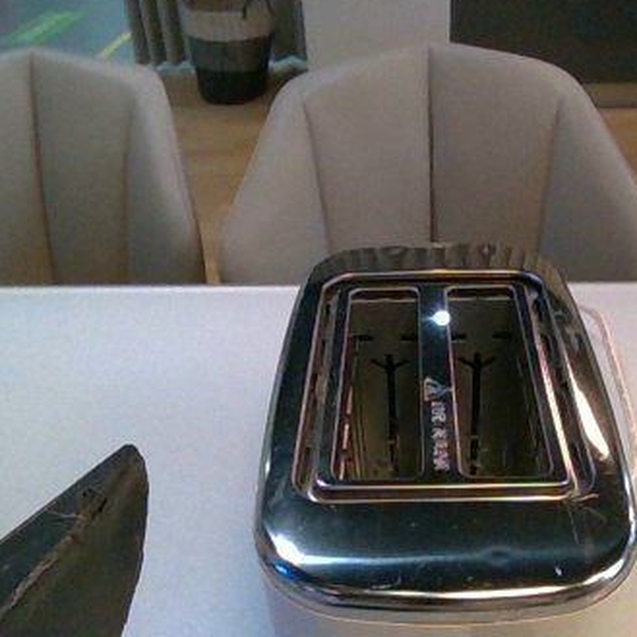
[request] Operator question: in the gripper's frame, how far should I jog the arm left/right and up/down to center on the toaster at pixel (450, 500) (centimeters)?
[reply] right 1.1 centimeters; down 14.3 centimeters
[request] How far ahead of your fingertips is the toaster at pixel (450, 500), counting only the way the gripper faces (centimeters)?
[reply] about 14.3 centimeters
